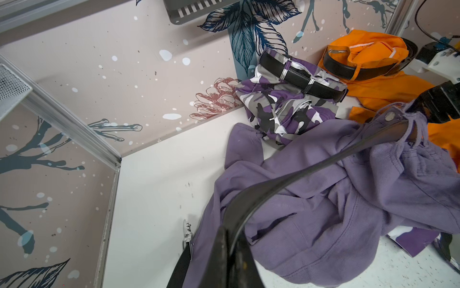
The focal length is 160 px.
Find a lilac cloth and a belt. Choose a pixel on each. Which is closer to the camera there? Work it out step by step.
Lilac cloth: pixel (315, 231), depth: about 32.9 cm
Belt: pixel (297, 77), depth: about 45.3 cm
Depths: 32.9 < 45.3
Closer: lilac cloth
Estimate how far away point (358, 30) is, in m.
0.615
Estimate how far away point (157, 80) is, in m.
0.521
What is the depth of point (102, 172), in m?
0.575
